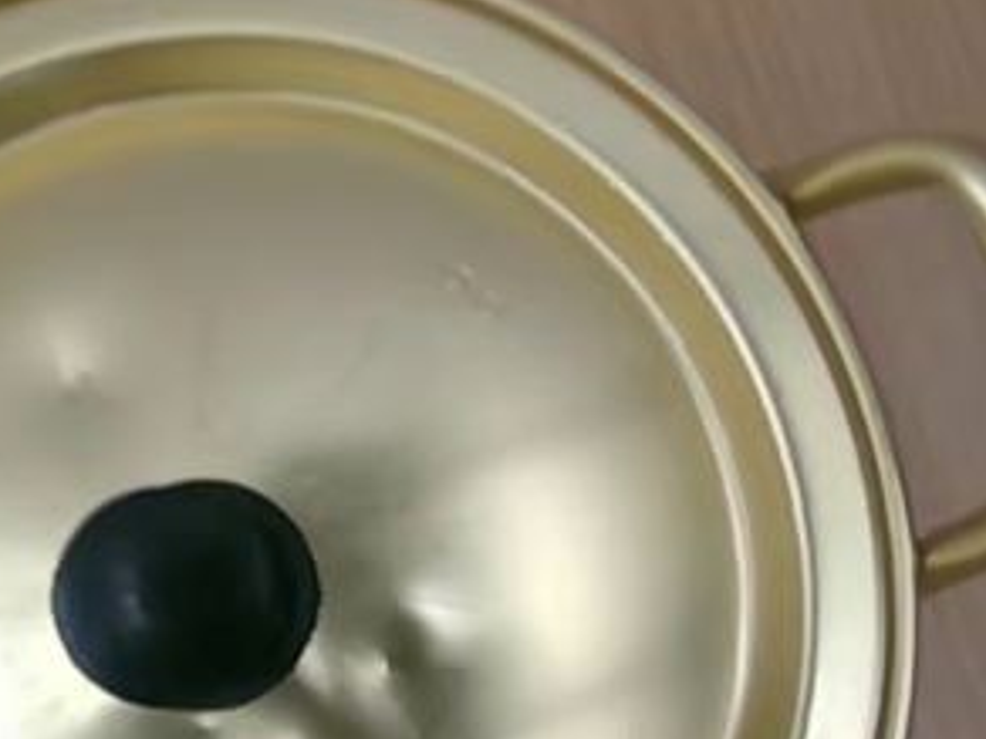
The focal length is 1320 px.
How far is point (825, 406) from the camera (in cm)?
16.3
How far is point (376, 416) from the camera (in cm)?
16.6
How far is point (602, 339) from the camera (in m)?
0.169
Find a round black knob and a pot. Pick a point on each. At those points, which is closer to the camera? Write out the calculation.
Round black knob: at (184, 582), depth ≈ 13.5 cm
Pot: at (231, 403), depth ≈ 16.8 cm
Comparison: 13.5 < 16.8
Closer: round black knob
